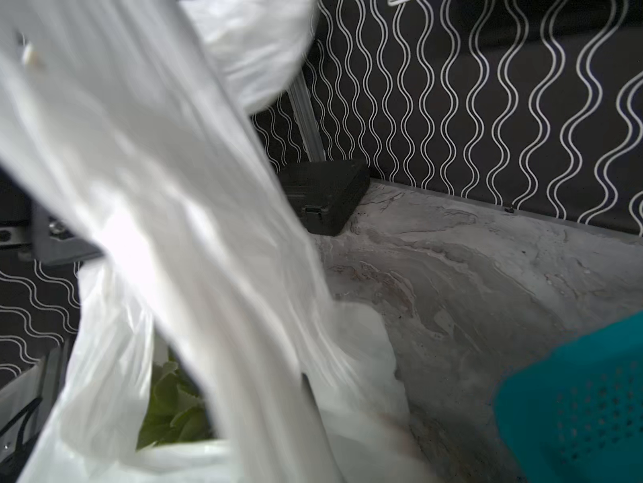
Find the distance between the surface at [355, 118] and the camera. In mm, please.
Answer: Looks like 638 millimeters.
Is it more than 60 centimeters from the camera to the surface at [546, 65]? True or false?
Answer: False
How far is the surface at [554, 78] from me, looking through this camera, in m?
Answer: The surface at [554, 78] sits about 0.371 meters away.
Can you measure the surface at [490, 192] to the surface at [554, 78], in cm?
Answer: I get 17.5 centimeters.
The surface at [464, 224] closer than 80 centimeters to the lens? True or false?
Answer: True
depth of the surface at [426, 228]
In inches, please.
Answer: 19.1 inches or so.
